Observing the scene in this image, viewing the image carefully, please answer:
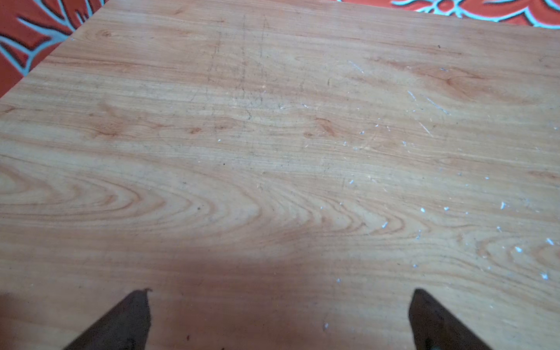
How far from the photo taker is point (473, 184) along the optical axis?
0.691 ft

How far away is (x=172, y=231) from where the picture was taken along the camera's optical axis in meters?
0.173

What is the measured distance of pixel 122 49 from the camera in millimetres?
275

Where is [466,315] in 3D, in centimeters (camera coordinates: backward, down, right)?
(-15.9, 7.6, 10.8)

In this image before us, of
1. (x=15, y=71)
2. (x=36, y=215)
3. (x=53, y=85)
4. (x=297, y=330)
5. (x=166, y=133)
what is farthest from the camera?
(x=15, y=71)

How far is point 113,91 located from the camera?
240mm

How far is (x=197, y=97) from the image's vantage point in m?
0.242

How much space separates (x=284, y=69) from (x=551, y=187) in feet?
0.820

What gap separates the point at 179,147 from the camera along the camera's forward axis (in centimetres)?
21.0

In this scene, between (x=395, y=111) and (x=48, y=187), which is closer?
(x=48, y=187)

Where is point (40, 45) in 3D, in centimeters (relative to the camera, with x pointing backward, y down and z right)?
(-30.2, -14.8, -29.1)

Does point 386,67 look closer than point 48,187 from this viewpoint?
No

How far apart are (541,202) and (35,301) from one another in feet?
1.128

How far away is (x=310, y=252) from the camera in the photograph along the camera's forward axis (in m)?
0.172

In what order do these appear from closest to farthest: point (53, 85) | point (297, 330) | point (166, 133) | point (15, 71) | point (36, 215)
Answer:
1. point (297, 330)
2. point (36, 215)
3. point (166, 133)
4. point (53, 85)
5. point (15, 71)

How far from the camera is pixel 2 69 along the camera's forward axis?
0.870 feet

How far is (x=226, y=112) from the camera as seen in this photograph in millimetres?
235

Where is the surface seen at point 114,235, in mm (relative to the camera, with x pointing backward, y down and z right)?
(-169, 36, -106)

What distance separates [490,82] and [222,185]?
31.0cm

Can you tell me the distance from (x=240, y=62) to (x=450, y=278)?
25.4 cm

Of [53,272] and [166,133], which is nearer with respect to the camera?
[53,272]

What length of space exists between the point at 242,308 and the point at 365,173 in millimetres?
127

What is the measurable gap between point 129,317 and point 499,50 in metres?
0.453
